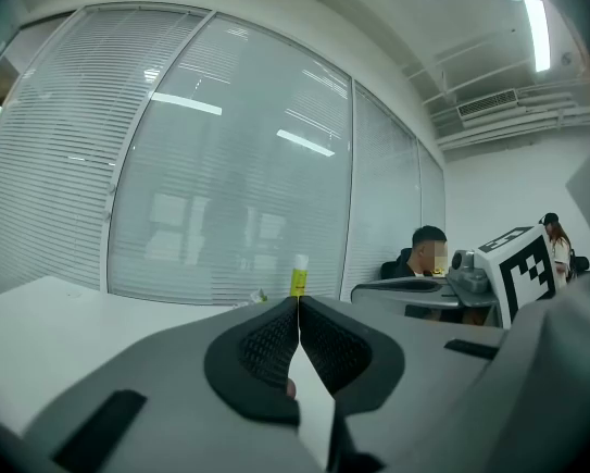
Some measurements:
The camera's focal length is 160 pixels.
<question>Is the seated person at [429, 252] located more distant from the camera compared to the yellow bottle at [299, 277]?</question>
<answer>yes</answer>
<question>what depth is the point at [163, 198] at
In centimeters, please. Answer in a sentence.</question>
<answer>Looking through the camera, the point at [163, 198] is about 48.5 cm away.</answer>
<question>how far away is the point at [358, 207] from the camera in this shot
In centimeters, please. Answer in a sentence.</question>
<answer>Relative to the camera, the point at [358, 207] sits at a depth of 94.6 cm.</answer>
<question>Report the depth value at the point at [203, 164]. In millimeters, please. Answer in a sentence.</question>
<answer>The point at [203, 164] appears at a camera distance of 543 mm.</answer>
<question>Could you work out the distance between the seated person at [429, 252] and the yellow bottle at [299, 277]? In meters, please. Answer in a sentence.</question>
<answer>In the real scene, the seated person at [429, 252] and the yellow bottle at [299, 277] are separated by 0.765 m, point to point.</answer>
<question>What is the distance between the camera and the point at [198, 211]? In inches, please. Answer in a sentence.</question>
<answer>The range from the camera to the point at [198, 211] is 21.7 in.</answer>
